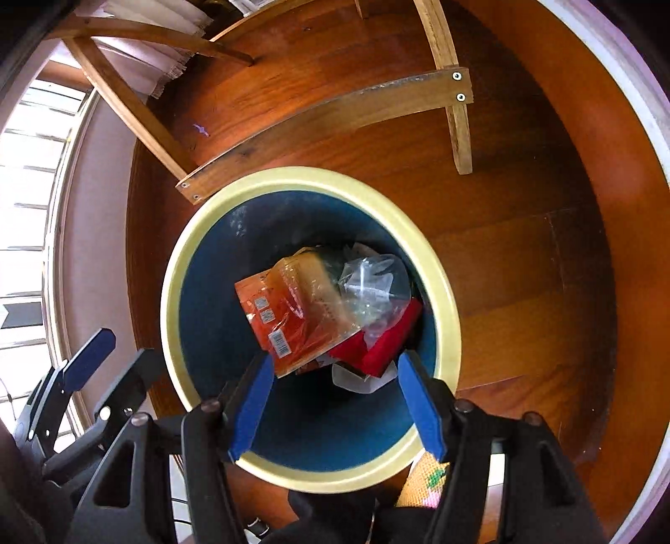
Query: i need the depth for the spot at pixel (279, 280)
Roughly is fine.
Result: 26cm
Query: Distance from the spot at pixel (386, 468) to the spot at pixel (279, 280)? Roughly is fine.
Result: 20cm
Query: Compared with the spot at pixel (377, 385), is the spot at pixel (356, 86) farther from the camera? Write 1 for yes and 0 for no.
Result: 1
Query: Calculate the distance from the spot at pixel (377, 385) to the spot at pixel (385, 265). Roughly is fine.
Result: 14cm
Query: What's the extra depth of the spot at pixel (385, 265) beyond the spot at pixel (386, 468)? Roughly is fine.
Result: 11cm
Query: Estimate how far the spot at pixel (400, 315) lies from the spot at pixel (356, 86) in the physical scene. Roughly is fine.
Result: 42cm
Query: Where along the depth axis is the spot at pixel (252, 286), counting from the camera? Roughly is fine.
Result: 26cm
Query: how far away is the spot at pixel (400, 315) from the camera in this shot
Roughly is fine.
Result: 26cm
